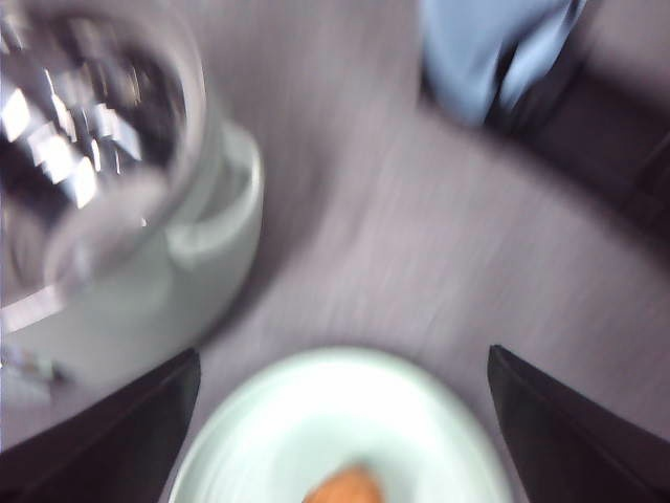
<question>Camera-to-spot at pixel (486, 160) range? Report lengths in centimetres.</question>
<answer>40.4 cm</answer>
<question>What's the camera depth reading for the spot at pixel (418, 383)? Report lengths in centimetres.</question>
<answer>30.1 cm</answer>
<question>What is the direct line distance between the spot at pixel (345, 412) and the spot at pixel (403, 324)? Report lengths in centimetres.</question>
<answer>7.5 cm</answer>
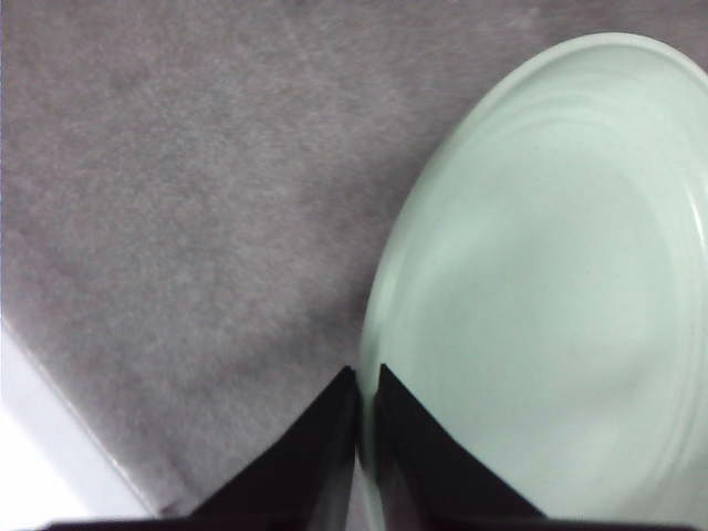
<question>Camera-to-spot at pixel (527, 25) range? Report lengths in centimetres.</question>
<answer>21.9 cm</answer>
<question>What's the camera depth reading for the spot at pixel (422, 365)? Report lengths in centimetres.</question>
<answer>14.5 cm</answer>
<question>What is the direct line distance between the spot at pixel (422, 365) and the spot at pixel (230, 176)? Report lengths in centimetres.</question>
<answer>10.6 cm</answer>
